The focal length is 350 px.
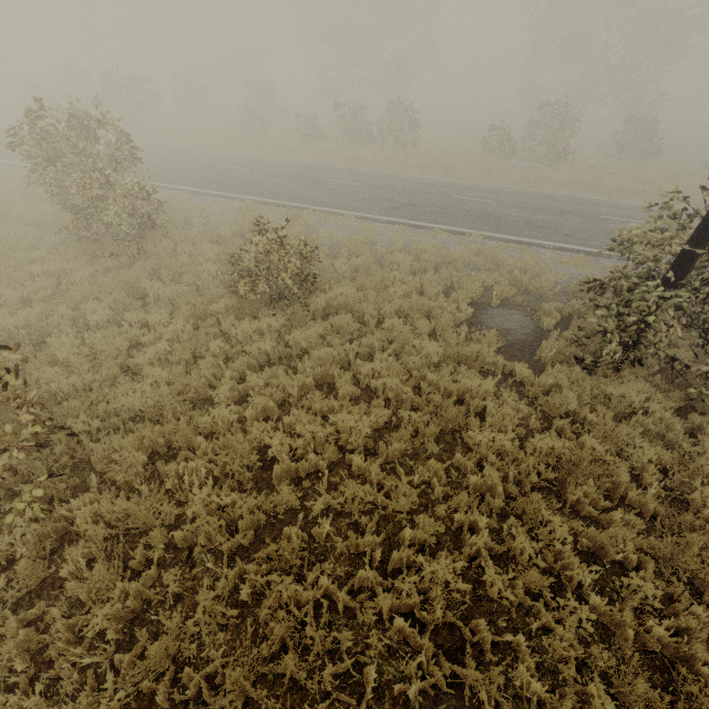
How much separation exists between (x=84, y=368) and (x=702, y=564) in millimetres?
9427

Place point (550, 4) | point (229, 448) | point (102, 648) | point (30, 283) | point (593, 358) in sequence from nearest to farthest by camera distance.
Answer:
1. point (102, 648)
2. point (229, 448)
3. point (593, 358)
4. point (30, 283)
5. point (550, 4)

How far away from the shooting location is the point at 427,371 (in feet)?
22.3

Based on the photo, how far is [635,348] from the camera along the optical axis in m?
6.52

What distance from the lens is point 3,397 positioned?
472 centimetres

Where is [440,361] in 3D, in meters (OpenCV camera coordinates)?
(1.76, 0.15, 7.27)

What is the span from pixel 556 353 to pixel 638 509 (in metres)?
3.54

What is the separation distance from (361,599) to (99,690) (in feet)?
8.68

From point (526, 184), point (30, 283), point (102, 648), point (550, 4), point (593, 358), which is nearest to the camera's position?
point (102, 648)

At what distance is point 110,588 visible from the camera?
3906 mm

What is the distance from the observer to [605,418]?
6016 millimetres

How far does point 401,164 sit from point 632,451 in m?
19.9

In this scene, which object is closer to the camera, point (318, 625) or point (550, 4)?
point (318, 625)

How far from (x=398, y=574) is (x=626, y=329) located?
583cm

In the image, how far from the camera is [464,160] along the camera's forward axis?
21406 millimetres

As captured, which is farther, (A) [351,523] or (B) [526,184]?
(B) [526,184]

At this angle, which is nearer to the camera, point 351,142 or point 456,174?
point 456,174

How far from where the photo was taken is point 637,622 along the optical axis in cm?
403

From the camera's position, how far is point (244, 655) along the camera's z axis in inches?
144

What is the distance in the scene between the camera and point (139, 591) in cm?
389

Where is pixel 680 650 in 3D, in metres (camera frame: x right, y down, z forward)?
(3.37, 3.06, 3.67)
